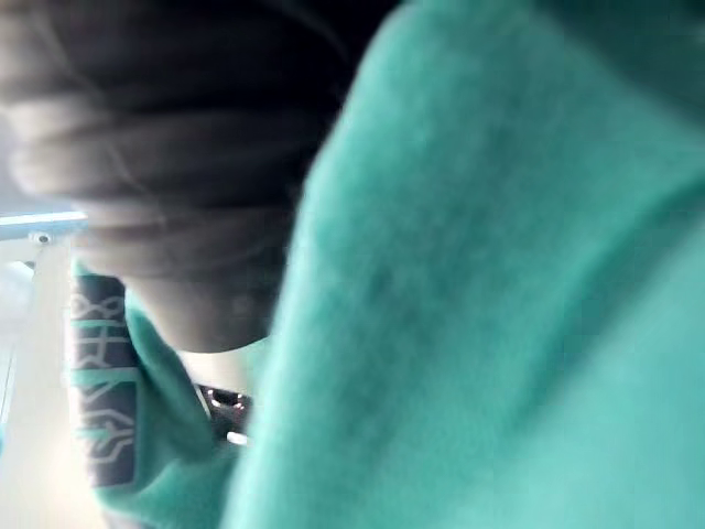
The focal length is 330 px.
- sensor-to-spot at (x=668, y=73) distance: 0.040 meters
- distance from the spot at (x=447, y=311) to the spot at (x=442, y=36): 0.037 meters
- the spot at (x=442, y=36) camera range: 0.043 meters
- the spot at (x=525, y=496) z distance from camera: 0.050 meters
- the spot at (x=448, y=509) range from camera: 0.051 meters
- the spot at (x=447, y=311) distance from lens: 0.052 meters
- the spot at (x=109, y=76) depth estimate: 0.051 meters
